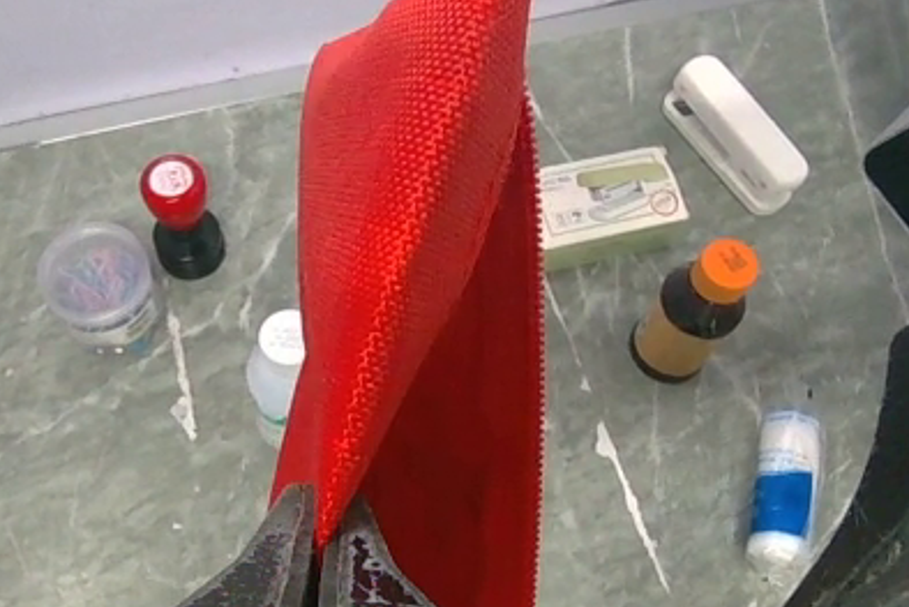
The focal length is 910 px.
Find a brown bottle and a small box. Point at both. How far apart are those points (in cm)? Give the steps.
Brown bottle: pixel (700, 305), depth ~ 45.9 cm
Small box: pixel (612, 201), depth ~ 52.9 cm
Difference in the image plane ~ 7.3 cm
Depth difference = 52.9 - 45.9 = 7.0 cm
Total distance = sqrt(difference in the image plane**2 + depth difference**2) = sqrt(7.3**2 + 7.0**2) = 10.1 cm
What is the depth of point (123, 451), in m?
0.503
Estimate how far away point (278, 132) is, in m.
0.586
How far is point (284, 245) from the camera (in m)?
0.554
